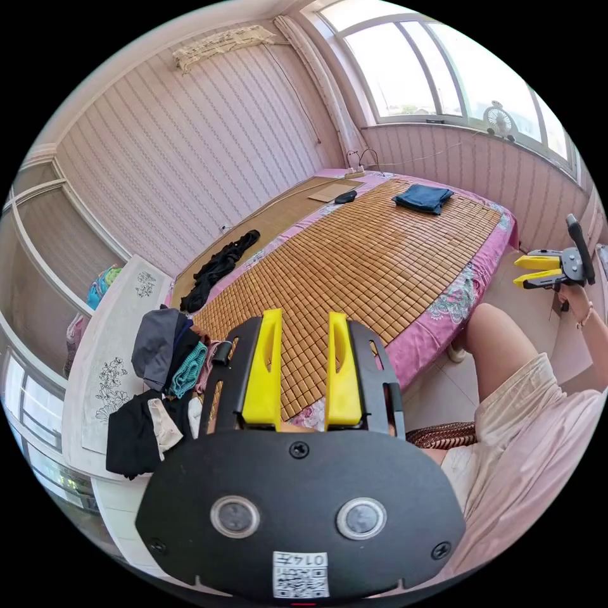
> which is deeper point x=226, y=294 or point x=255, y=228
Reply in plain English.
Of point x=226, y=294 and point x=255, y=228, the camera is farther from point x=255, y=228.
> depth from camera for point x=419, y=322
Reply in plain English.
Point x=419, y=322 has a depth from the camera of 20.1 inches.
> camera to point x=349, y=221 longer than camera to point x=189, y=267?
No.
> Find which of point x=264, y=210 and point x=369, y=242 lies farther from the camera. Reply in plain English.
Between point x=264, y=210 and point x=369, y=242, the one lying at greater depth is point x=264, y=210.
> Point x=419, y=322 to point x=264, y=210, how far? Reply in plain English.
The Euclidean distance from point x=419, y=322 to point x=264, y=210 measures 70.6 inches.
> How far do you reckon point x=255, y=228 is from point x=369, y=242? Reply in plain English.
Point x=255, y=228 and point x=369, y=242 sit about 42.8 inches from each other.
